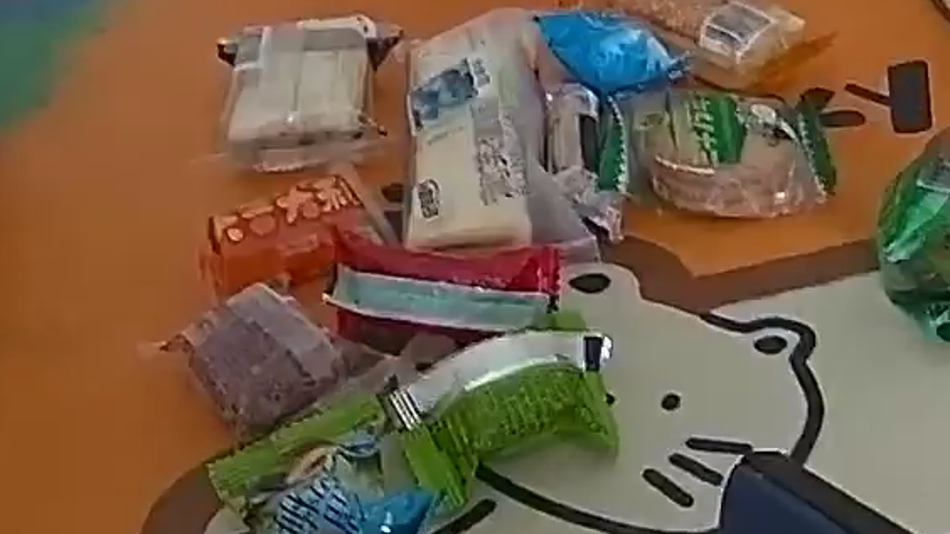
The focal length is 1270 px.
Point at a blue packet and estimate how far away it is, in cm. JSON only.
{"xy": [608, 54], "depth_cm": 43.4}
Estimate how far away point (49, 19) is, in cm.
57.8
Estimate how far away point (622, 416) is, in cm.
33.8
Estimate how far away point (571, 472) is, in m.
0.325
